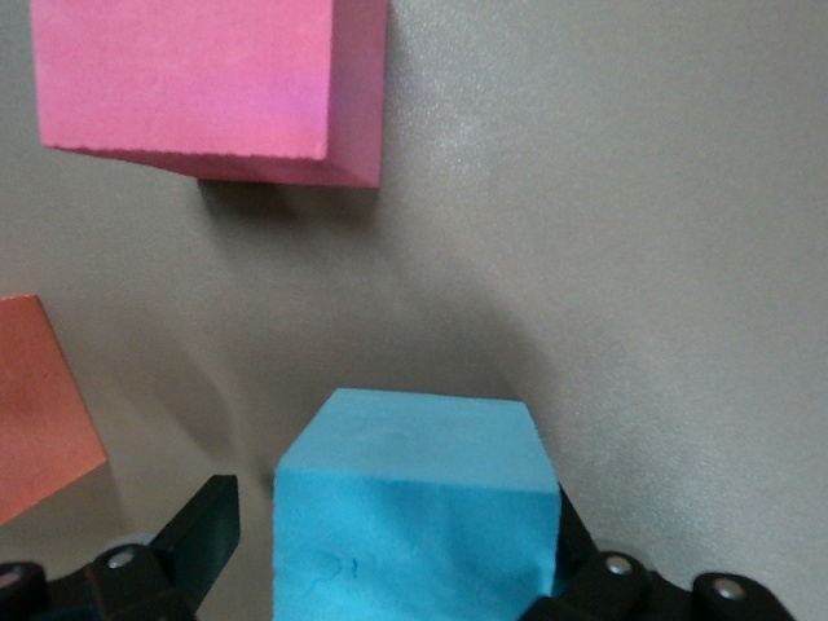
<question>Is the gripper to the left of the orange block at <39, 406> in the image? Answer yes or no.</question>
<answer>No.</answer>
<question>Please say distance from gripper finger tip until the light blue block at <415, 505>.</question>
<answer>Close to 2.5 in.</answer>
